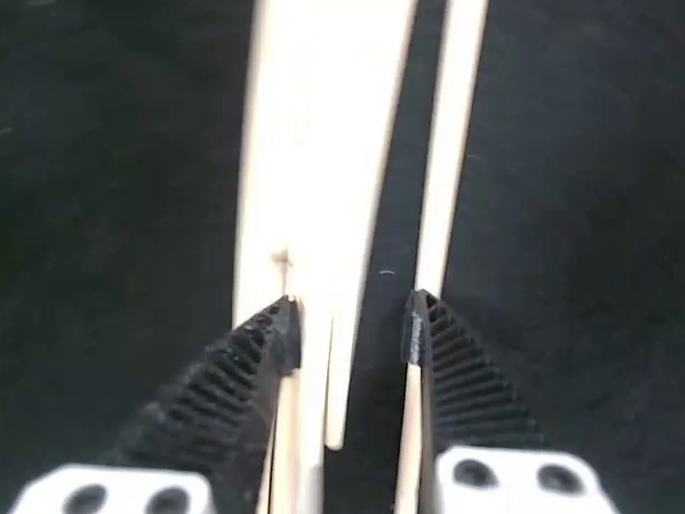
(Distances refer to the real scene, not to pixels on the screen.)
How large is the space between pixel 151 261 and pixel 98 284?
0.049ft

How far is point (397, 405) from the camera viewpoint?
14.0 cm

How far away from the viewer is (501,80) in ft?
0.389

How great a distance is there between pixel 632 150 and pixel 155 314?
4.99 inches

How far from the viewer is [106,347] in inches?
5.17

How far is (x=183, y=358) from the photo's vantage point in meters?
0.133

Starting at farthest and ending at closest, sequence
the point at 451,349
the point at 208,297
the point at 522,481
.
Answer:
the point at 208,297, the point at 451,349, the point at 522,481

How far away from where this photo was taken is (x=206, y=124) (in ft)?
0.386

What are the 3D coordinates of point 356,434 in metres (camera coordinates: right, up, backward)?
(0.004, -0.049, -0.140)

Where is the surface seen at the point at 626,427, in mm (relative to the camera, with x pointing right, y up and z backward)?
(82, -49, -146)

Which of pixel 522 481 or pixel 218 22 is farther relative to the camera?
pixel 218 22

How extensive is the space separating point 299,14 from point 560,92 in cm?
6.4

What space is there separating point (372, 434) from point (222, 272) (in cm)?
6.2

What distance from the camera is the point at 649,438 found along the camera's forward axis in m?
0.147

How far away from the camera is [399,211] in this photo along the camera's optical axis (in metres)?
0.124

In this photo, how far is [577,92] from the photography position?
4.73 inches
